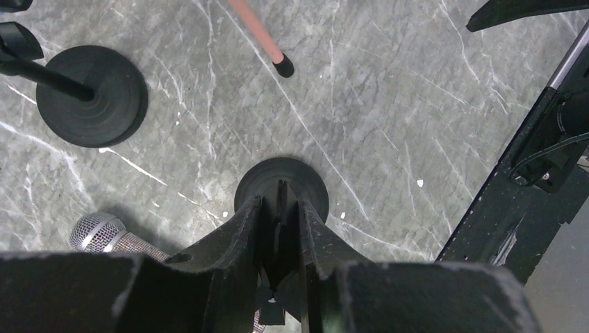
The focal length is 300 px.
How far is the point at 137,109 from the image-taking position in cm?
33.5

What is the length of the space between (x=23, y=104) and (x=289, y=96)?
0.997 ft

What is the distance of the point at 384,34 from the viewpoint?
0.369m

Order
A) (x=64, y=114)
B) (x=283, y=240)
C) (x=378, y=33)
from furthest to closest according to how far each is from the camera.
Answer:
(x=378, y=33) → (x=64, y=114) → (x=283, y=240)

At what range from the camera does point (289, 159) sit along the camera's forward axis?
1.163 ft

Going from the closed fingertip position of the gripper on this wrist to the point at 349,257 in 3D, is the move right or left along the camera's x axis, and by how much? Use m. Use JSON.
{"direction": "right", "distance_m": 0.021}

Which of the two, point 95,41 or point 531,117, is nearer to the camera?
point 95,41

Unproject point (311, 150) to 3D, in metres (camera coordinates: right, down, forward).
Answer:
(0.022, -0.022, 0.365)

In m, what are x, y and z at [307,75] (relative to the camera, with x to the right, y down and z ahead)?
(0.016, -0.112, 0.363)

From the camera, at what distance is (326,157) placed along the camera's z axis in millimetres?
367

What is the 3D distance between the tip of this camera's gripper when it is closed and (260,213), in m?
0.029

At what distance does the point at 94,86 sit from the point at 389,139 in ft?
1.133

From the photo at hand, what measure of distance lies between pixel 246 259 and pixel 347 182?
0.304 m

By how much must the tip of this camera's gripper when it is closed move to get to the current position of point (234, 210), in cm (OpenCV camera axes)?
(-6.4, 3.3, 20.8)

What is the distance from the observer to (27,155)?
339 mm

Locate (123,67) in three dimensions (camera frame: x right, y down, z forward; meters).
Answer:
(-0.190, -0.113, 0.332)

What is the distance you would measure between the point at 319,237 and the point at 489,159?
0.380 metres

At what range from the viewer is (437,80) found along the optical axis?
1.233ft

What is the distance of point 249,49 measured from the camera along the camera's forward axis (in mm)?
357

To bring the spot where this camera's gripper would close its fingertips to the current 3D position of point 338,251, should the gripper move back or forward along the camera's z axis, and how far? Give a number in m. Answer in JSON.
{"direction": "back", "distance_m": 0.067}

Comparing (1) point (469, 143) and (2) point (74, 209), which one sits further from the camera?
(1) point (469, 143)

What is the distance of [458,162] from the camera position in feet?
1.248

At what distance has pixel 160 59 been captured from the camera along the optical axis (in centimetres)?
34.9

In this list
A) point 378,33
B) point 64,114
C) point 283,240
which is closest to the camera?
point 283,240

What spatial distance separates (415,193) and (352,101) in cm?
14.0

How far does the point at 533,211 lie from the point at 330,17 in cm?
36.0

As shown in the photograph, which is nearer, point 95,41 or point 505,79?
point 95,41
